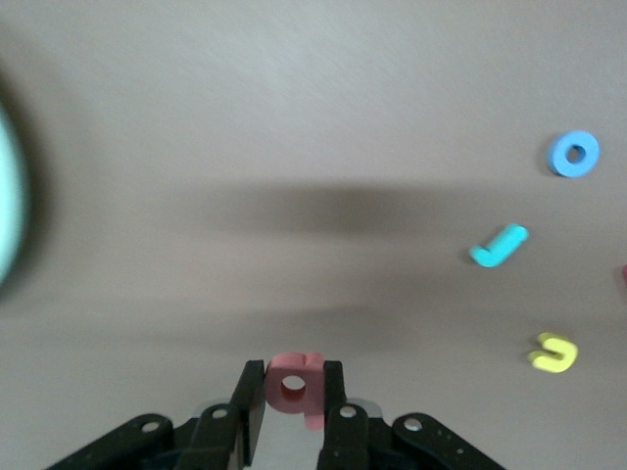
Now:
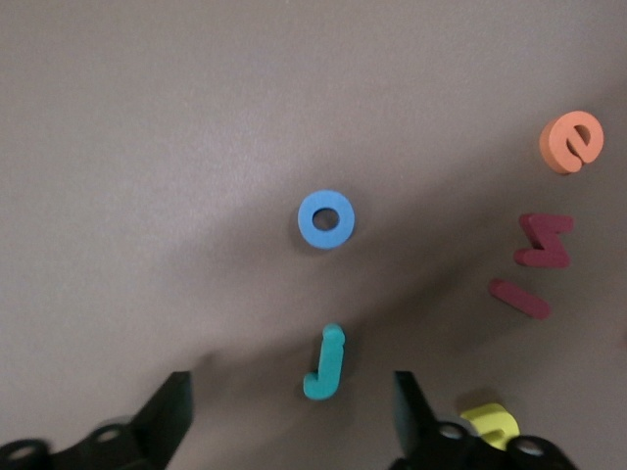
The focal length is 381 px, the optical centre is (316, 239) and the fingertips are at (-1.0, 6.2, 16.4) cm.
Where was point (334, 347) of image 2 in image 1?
[512, 238]
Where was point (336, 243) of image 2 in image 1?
[574, 174]
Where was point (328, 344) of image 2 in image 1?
[508, 234]
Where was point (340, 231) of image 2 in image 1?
[581, 166]
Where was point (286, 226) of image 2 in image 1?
[536, 148]
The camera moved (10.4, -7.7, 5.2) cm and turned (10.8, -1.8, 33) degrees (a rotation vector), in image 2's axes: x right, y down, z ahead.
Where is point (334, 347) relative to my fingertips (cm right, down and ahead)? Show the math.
Same point in image 1: (512, 238)
Lens distortion: small
Corrected for the turn = (512, 238) rotated by (-10.8, 1.8, -33) degrees = (512, 195)
Shift in x = 512 - 334 = 178 px
Pixels from centre = 512 - 316 = 196 px
Depth = (focal length · move right - pixels from centre · move ahead) / shift = (381 · 10.4 - 196 · 5.2) / 178 = (3962.4 - 1019.2) / 178 = 2943.2 / 178 = 16.5 cm
Right of the camera = (x - centre x) · depth / focal length = (334 - 316) · 16.5 / 381 = 0.8 cm
Down from the camera = (y - centre y) · depth / focal length = (347 - 239) · 16.5 / 381 = 4.7 cm
Offset = (right, down, depth) - fingertips = (0.8, 4.7, 16.5) - (-1.0, 6.2, 16.4) = (1.8, -1.5, 0.1) cm
Would closing now pinch that exact spot? maybe
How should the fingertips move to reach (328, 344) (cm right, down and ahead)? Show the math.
Same point in image 1: (508, 234)
Lens distortion: small
Corrected for the turn = (508, 234) rotated by (-10.8, 1.8, -33) degrees = (506, 194)
Shift in x = 506 - 328 = 178 px
Pixels from centre = 506 - 316 = 190 px
Depth = (focal length · move right - pixels from centre · move ahead) / shift = (381 · 10.4 - 190 · 5.2) / 178 = (3962.4 - 988) / 178 = 2974.4 / 178 = 16.7 cm
Right of the camera = (x - centre x) · depth / focal length = (328 - 316) · 16.7 / 381 = 0.5 cm
Down from the camera = (y - centre y) · depth / focal length = (344 - 239) · 16.7 / 381 = 4.6 cm
Offset = (right, down, depth) - fingertips = (0.5, 4.6, 16.7) - (-1.0, 6.2, 16.4) = (1.5, -1.6, 0.3) cm
Would closing now pinch that exact spot? maybe
